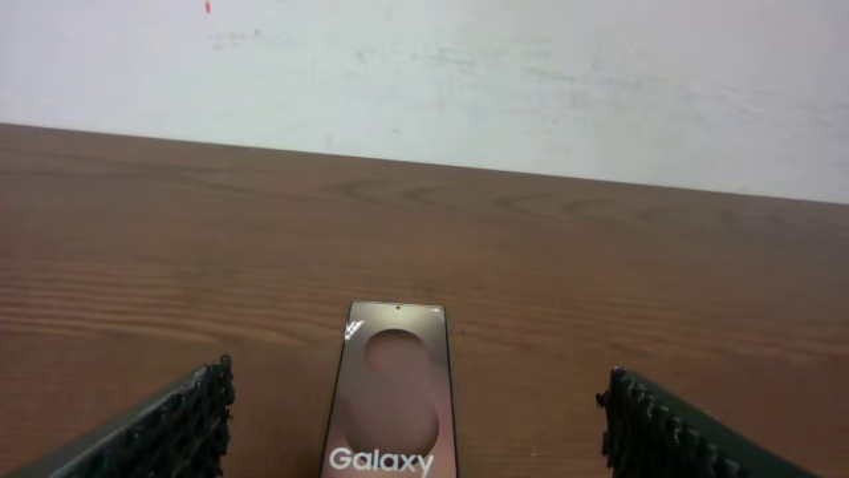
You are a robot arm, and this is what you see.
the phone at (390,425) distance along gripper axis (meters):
0.111
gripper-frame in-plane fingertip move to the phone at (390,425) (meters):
0.022 to the left, then 0.140 down
